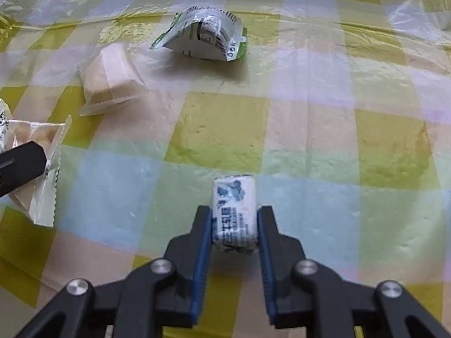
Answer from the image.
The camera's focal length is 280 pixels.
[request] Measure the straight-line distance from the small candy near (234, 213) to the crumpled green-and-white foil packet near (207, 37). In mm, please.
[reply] 128 millimetres
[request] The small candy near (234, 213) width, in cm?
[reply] 1.9 centimetres
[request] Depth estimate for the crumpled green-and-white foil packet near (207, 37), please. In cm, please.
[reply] 18.6 centimetres
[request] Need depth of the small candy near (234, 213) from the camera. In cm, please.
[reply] 11.4 centimetres
